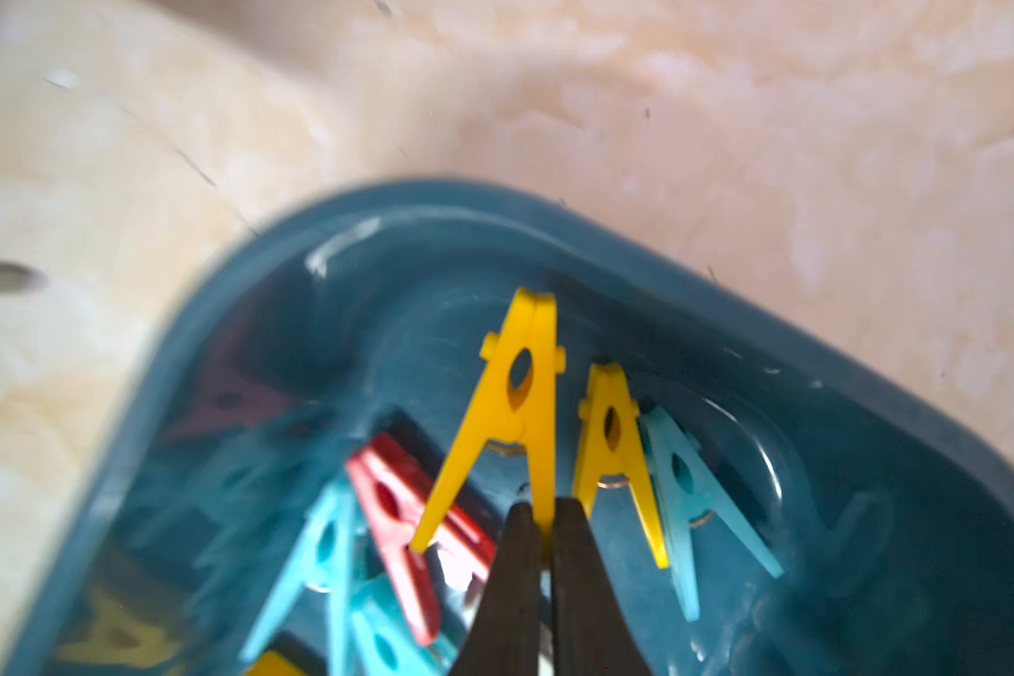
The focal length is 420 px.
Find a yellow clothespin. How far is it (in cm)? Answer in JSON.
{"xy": [610, 451], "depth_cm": 11.7}
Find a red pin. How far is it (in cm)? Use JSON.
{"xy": [390, 482], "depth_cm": 11.9}
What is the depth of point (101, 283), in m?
0.132
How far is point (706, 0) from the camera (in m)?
0.133
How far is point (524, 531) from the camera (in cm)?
8.3
